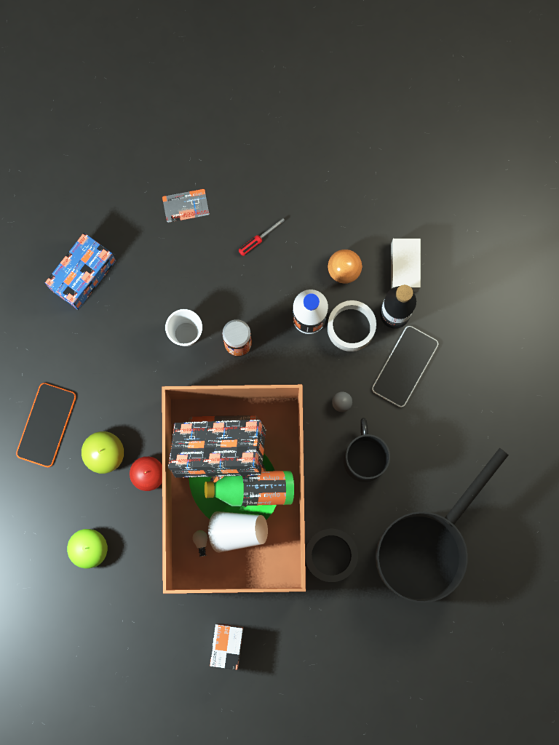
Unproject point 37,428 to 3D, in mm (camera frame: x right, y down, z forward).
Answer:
(-472, 110, 3019)

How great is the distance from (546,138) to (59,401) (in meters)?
1.104

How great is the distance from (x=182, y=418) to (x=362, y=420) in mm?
358

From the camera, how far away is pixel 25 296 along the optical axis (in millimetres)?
3061

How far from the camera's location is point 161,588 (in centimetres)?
298.8

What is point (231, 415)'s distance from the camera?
9.826ft

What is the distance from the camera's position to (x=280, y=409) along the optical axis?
303.0 cm

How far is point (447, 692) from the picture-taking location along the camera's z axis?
2.964 metres

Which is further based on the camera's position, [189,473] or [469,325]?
[469,325]

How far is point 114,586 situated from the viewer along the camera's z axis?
2.988m

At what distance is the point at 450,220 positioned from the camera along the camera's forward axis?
3083mm

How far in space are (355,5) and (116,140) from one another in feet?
1.830

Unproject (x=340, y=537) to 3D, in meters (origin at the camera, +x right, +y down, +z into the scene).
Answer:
(0.116, 0.315, 2.954)

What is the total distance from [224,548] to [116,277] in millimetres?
583

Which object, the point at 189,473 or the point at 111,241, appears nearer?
the point at 189,473

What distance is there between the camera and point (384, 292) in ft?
10.051

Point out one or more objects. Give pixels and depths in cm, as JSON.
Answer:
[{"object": "cup", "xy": [183, 327], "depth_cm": 305.0}, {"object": "phone", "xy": [46, 425], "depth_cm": 302.0}]
